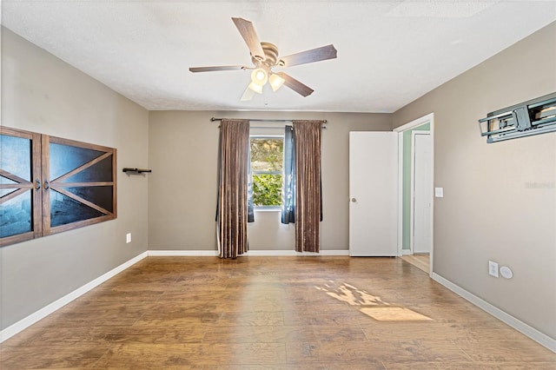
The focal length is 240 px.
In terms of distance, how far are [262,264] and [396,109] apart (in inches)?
129

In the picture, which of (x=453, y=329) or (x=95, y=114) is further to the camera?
(x=95, y=114)

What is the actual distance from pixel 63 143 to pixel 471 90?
4.20 meters

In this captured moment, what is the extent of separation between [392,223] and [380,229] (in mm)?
224

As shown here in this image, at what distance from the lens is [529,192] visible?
1.94 m

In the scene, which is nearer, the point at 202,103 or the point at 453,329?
the point at 453,329

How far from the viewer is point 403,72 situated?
8.54ft

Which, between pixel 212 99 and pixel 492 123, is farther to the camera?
pixel 212 99

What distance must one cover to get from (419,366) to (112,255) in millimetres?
3520

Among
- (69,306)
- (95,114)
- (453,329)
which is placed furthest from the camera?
(95,114)

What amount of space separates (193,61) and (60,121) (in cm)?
145

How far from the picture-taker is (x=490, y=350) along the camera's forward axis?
1.79m

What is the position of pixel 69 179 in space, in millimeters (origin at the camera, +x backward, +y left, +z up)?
(-2465, 2153, 58)

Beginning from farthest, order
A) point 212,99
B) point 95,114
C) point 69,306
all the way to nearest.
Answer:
point 212,99 > point 95,114 > point 69,306

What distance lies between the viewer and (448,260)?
9.30 feet

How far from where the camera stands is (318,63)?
2.41m

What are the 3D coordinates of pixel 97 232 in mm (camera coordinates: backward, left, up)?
(-2896, 2183, -573)

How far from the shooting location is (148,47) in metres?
2.12

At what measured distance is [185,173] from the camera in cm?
404

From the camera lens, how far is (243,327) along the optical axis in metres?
2.06

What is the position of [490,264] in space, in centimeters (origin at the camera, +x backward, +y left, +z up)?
(-228, -203, -76)

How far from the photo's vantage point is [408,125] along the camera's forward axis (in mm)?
3607

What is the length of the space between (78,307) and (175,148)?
2484 mm
